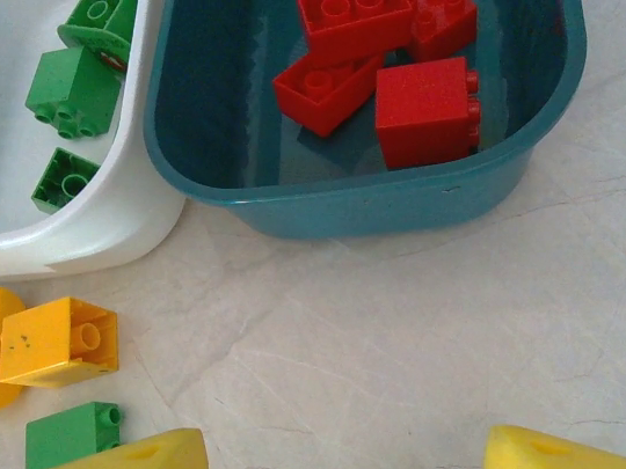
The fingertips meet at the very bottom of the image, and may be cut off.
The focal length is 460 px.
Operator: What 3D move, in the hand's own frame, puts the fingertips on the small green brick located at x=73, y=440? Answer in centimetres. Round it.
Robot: 12cm left; 8cm down; 8cm forward.
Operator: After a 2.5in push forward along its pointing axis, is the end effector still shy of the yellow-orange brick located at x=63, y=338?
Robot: Yes.
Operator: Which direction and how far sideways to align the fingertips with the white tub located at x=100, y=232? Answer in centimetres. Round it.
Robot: 11cm left.
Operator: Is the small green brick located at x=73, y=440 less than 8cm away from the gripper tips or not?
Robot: No.
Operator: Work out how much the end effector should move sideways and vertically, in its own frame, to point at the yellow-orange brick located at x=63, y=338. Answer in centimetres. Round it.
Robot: 12cm left; 4cm down.
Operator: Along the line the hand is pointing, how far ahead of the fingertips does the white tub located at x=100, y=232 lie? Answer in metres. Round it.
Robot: 0.12m.
